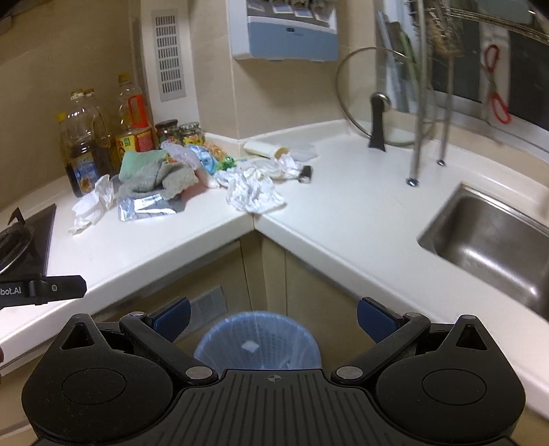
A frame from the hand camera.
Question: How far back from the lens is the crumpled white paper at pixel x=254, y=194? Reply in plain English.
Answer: The depth of the crumpled white paper at pixel x=254, y=194 is 42.6 centimeters.

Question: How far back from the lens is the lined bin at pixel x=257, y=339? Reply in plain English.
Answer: The depth of the lined bin at pixel x=257, y=339 is 56.8 centimeters.

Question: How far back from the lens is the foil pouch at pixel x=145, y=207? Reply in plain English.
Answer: The depth of the foil pouch at pixel x=145, y=207 is 43.0 centimeters.

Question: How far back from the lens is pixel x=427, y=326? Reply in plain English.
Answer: The depth of pixel x=427, y=326 is 7.4 centimeters.

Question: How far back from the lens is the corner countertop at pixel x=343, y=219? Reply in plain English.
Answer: The depth of the corner countertop at pixel x=343, y=219 is 39.0 centimeters.

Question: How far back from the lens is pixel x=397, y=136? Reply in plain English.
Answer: The depth of pixel x=397, y=136 is 70.7 centimeters.

